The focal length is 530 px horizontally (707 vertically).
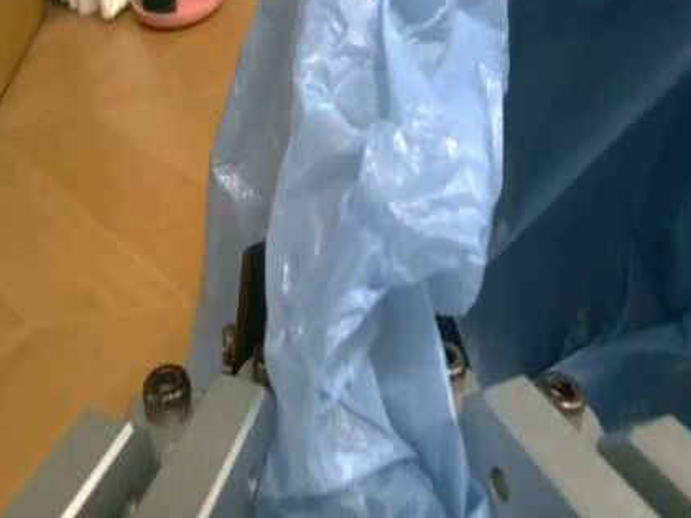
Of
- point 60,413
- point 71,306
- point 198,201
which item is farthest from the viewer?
point 198,201

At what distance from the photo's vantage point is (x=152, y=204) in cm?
77.2

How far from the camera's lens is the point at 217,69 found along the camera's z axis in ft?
3.264

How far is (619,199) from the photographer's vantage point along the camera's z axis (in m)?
0.220

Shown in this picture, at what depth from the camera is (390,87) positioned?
90 mm

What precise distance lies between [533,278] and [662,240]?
0.155 ft

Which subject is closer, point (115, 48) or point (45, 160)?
point (45, 160)

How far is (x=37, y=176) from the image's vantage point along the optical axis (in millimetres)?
819

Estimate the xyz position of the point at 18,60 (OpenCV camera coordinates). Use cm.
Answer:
(-67.7, -30.9, 102.6)

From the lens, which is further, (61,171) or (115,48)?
(115,48)

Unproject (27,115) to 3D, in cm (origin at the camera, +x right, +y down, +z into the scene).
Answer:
(-58.8, -19.8, 91.9)

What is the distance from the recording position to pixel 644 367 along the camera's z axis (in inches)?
9.15

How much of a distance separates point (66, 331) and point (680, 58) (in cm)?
65.4

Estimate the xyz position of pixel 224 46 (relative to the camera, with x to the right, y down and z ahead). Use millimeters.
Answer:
(-245, -320, 1047)

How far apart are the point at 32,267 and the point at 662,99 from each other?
74.5 cm

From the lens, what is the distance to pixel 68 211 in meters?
0.767

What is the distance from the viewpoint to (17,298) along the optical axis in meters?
0.667

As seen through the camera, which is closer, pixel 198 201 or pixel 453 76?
pixel 453 76

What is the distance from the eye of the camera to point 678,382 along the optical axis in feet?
0.741

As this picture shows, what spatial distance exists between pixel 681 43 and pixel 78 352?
0.627 meters

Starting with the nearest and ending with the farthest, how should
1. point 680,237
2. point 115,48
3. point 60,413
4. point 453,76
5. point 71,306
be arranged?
point 453,76
point 680,237
point 60,413
point 71,306
point 115,48

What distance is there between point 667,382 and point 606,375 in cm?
2.1

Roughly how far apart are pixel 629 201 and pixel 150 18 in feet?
3.531
